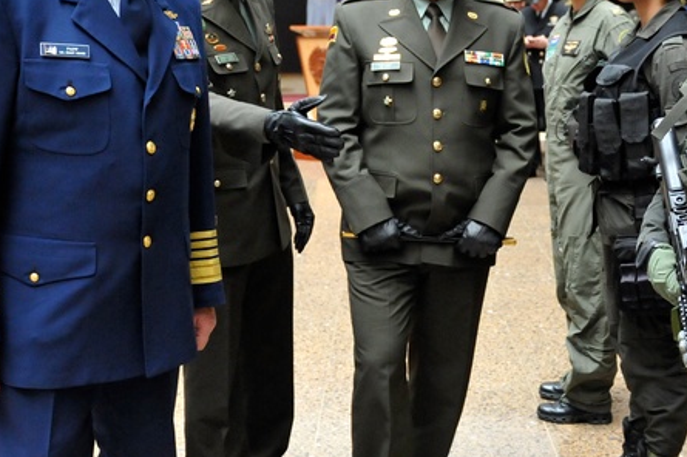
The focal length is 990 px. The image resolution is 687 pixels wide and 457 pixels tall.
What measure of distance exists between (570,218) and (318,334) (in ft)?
4.93

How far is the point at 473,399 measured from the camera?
12.4ft

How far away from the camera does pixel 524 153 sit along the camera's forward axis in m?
2.70

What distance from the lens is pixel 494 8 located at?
9.02 feet

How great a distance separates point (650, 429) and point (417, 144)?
106cm

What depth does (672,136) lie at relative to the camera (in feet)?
6.90

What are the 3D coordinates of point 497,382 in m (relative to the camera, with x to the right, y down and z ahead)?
(0.63, 0.62, 3.96)

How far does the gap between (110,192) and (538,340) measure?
114 inches

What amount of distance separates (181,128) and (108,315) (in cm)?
42

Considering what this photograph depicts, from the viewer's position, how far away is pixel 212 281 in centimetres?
230

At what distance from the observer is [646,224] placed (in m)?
2.15

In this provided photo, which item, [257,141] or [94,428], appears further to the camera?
[257,141]

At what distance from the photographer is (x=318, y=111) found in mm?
2675

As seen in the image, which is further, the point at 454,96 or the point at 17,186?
the point at 454,96

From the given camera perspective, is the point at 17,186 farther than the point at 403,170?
No

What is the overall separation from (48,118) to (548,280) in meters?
4.03

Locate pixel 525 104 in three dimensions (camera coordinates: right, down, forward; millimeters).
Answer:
(509, -346, 2744)

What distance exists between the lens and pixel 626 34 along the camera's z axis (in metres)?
3.30

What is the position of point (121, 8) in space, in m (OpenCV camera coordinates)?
(-0.44, -0.44, 2.04)

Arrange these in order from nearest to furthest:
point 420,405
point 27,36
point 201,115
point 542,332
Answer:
1. point 27,36
2. point 201,115
3. point 420,405
4. point 542,332

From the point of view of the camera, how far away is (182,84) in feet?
6.89

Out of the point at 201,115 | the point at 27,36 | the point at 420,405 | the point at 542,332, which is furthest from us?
the point at 542,332

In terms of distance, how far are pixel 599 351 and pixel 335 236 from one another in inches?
145
